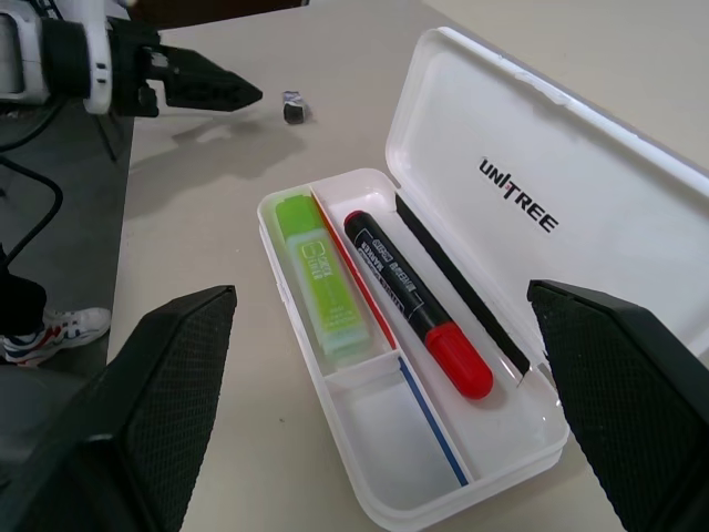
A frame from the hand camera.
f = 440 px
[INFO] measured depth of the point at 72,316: 1194 millimetres
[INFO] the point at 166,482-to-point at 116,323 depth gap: 165 millimetres
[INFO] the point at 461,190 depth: 224 millimetres
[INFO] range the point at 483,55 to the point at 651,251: 109 millimetres
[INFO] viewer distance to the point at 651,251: 140 millimetres
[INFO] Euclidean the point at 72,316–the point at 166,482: 1350 millimetres
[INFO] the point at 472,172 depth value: 213 millimetres
